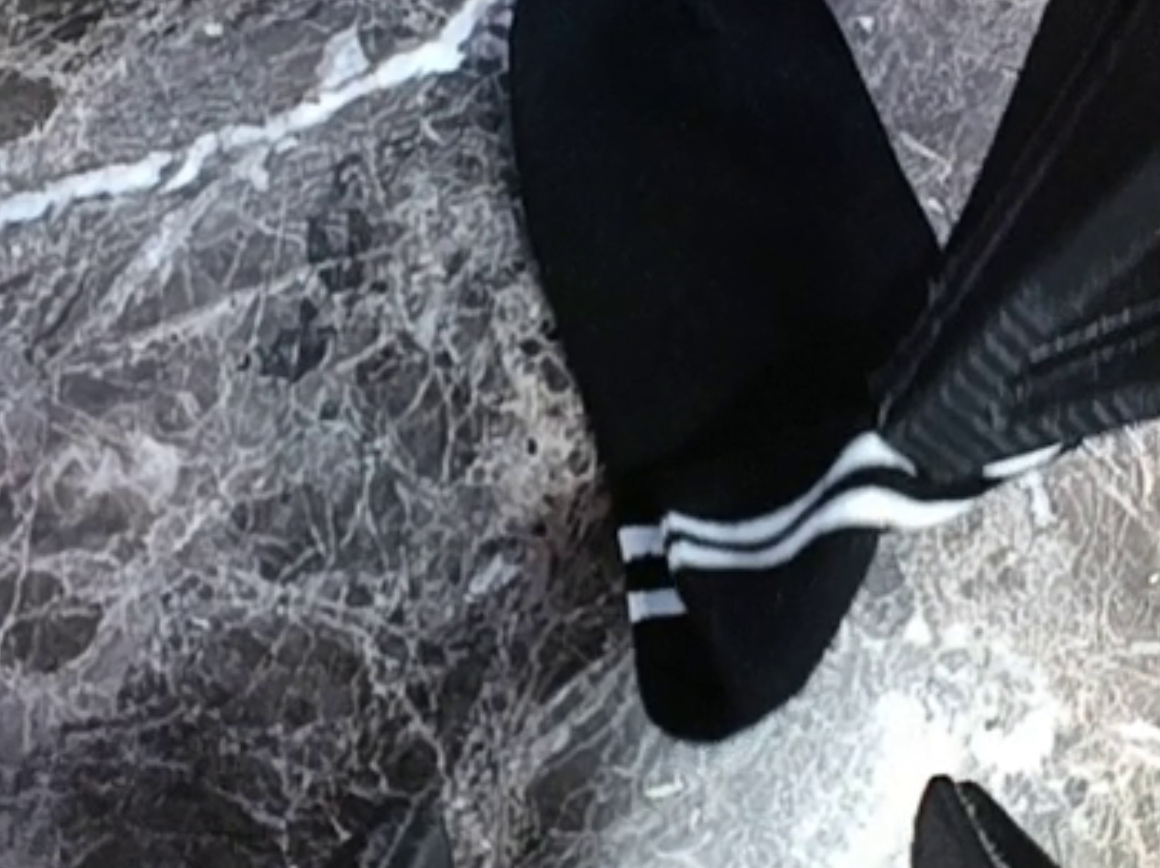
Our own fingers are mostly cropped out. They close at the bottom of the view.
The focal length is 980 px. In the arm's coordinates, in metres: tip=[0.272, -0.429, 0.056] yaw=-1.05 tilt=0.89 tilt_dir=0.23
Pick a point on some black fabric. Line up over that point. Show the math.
Black fabric: pixel (727, 229)
Spot straight below the gripper: (586, 811)
Error right in the image ≈ 0.020 m
Error up in the image ≈ 0.091 m
Image right, in the arm's axes = (cos(yaw), sin(yaw)) = (cos(-1.05), sin(-1.05)) = (0.498, -0.867)
Image up, in the arm's axes = (-sin(yaw), cos(yaw)) = (0.867, 0.498)
Move = error right × image right + error up × image up = 0.020 × (0.498, -0.867) + 0.091 × (0.867, 0.498) = (0.089, 0.028) m
New position = tip + move = (0.272, -0.429) + (0.089, 0.028) = (0.361, -0.401) m
Distance to move = √(0.089² + 0.028²) = 0.093 m
Lined up already (within 0.02 m)? 0.093 ≥ 0.02, so no
